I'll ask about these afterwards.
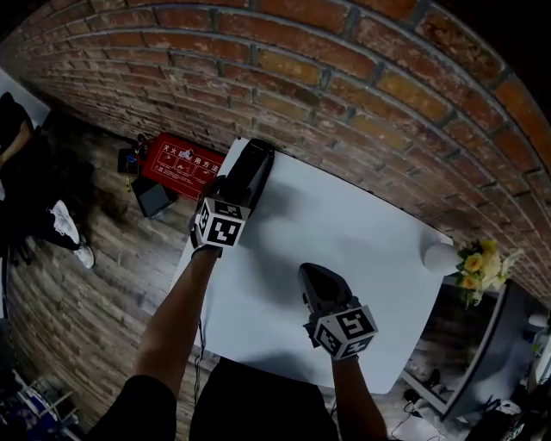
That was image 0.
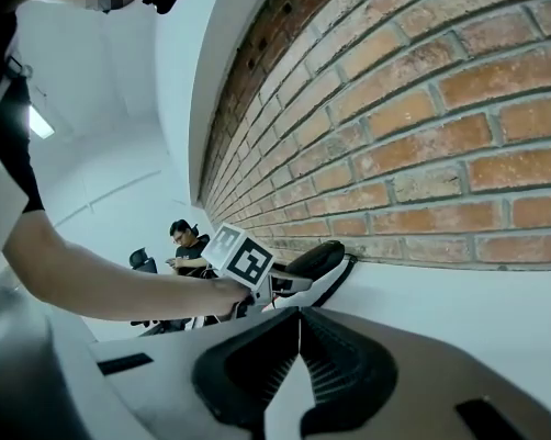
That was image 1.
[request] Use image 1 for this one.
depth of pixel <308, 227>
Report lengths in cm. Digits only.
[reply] 49.0
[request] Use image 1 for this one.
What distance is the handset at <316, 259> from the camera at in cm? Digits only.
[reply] 33.8
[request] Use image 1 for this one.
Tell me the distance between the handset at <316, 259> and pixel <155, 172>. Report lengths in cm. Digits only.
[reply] 272.5
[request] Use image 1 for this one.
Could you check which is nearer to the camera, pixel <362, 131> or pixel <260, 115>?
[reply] pixel <362, 131>
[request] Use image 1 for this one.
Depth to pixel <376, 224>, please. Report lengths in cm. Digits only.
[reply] 29.2
